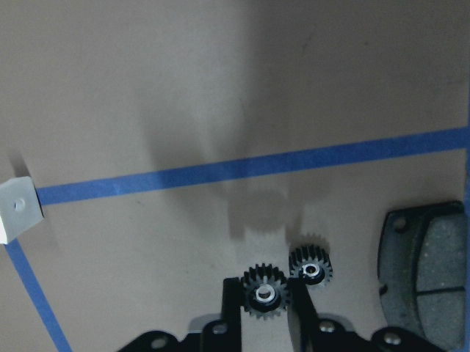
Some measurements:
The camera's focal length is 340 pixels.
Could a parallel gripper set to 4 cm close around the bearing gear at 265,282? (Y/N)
Y
